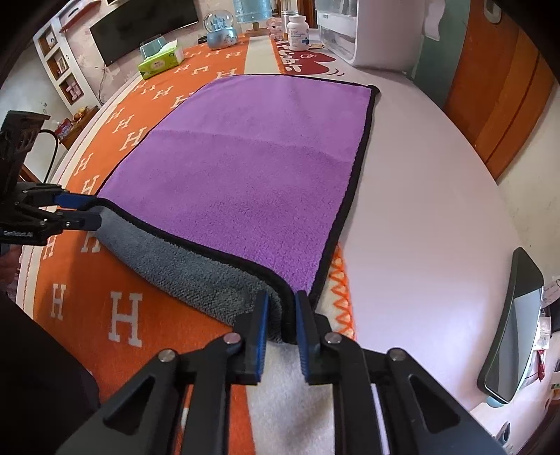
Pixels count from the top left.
What's the camera-distance offset of the spot at (144, 158) beyond the spot at (267, 263)?
[a] 1.7cm [b] 7.1cm [c] 3.4cm
Answer: b
how far is it the spot at (264, 125) to the spot at (267, 263)
[a] 15.9cm [b] 8.3cm [c] 30.3cm [d] 4.4cm
Answer: a
Using depth, how far is the spot at (235, 336) from the spot at (209, 97)?
[a] 52.7cm [b] 12.7cm [c] 32.8cm [d] 20.4cm
Answer: c
